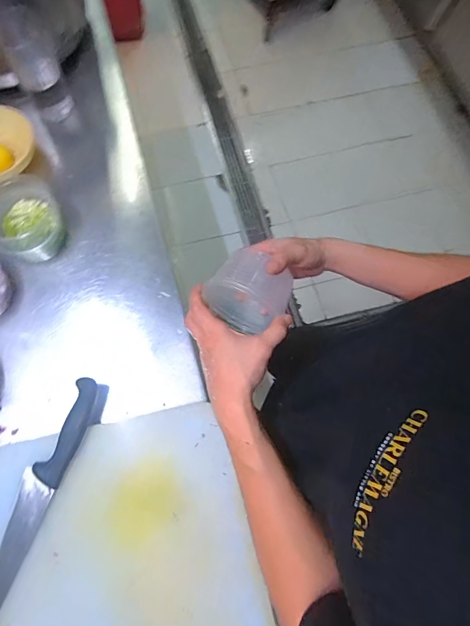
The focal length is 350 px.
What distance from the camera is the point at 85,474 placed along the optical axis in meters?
0.475

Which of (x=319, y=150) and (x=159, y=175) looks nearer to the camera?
(x=159, y=175)

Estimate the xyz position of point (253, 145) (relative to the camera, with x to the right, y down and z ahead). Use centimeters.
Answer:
(7.4, -77.6, 156.2)

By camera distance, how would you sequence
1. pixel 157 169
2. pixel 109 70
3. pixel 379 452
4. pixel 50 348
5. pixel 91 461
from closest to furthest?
pixel 379 452 < pixel 91 461 < pixel 50 348 < pixel 109 70 < pixel 157 169

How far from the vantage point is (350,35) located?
1.600 meters

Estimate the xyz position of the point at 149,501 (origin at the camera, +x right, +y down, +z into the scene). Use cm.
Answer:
(-11.7, 24.2, 47.5)

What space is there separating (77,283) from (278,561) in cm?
45.5

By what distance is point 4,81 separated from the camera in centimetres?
56.7

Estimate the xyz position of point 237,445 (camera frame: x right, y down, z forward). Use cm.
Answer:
(-0.2, 13.2, 37.9)

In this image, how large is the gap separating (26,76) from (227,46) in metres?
1.386

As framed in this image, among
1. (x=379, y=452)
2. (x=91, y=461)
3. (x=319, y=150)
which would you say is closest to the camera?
(x=379, y=452)

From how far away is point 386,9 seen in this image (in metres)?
1.595

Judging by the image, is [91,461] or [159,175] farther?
[159,175]

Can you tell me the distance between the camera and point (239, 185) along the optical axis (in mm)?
1533

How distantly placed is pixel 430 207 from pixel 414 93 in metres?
0.622

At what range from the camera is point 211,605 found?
45.8 cm

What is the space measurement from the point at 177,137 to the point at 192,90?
237mm

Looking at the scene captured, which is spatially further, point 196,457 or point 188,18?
point 188,18

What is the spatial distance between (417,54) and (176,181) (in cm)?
125.7

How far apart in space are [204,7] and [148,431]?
1881mm

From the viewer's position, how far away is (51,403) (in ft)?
1.690

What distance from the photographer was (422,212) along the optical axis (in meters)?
1.467

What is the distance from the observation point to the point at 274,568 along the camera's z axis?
34.3 cm
